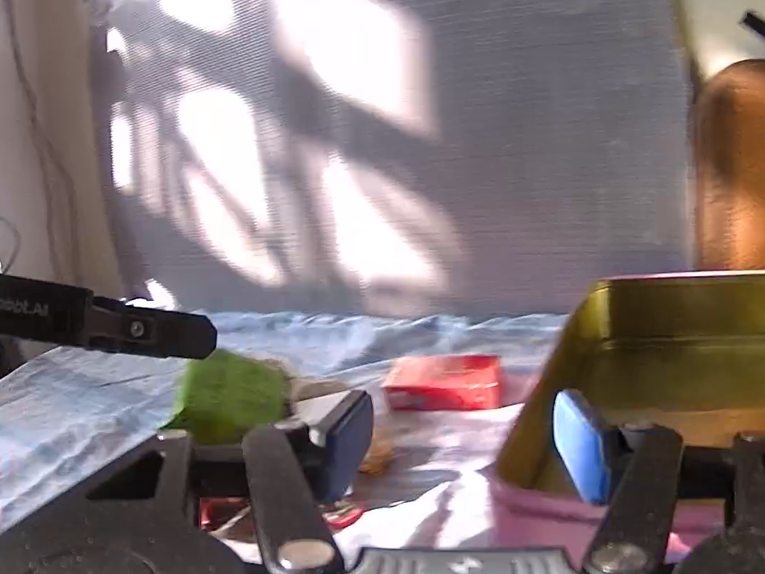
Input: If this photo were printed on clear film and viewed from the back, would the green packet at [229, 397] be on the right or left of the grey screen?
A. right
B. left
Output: A
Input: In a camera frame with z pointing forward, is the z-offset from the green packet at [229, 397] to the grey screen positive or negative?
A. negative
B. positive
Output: B
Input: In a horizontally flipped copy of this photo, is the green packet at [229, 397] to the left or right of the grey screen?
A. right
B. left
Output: A
